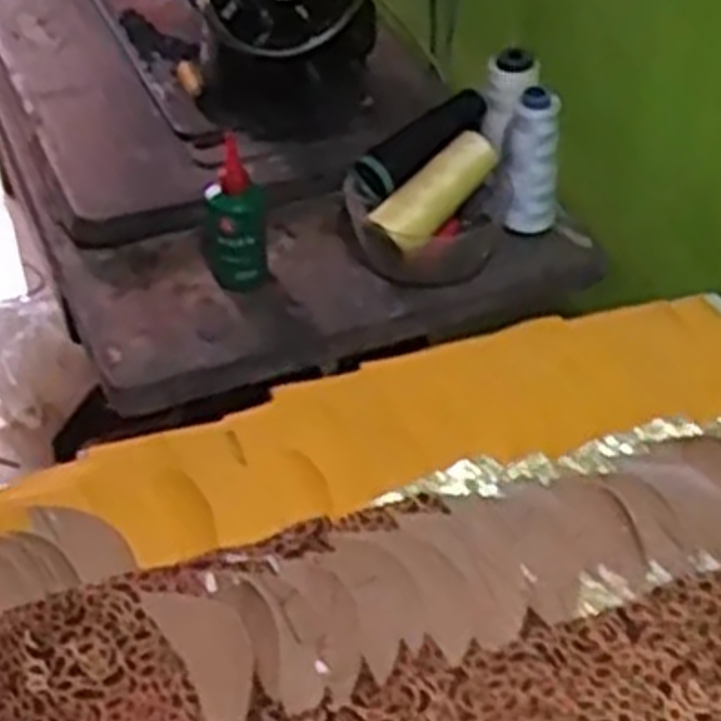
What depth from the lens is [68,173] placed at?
1040mm

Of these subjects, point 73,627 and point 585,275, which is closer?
point 73,627

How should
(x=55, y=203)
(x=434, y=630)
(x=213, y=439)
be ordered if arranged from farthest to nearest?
(x=55, y=203) > (x=213, y=439) > (x=434, y=630)

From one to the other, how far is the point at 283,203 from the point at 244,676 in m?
0.467

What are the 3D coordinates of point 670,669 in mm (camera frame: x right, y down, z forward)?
(162, 161, 654)

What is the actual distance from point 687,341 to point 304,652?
34.7 cm

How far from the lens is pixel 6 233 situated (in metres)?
2.550

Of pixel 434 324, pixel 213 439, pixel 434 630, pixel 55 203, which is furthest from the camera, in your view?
pixel 55 203

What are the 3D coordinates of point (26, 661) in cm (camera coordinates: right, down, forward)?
(-17.6, 15.8, 66.0)

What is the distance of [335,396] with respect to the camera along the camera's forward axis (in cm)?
81.2

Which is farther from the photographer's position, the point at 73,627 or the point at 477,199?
the point at 477,199

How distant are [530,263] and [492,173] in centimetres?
7.4

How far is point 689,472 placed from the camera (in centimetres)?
75.6

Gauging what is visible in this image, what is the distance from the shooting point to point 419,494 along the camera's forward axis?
29.24 inches

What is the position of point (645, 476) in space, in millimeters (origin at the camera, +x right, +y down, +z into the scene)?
(173, 70, 757)

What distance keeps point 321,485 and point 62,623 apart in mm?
179

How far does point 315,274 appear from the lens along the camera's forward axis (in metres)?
0.988

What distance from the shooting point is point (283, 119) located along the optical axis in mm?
1067

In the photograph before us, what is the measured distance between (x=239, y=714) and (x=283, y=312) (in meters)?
0.344

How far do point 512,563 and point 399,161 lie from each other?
13.86 inches

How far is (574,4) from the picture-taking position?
100.7 cm

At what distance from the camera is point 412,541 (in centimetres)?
72.0

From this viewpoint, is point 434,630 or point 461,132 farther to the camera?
point 461,132
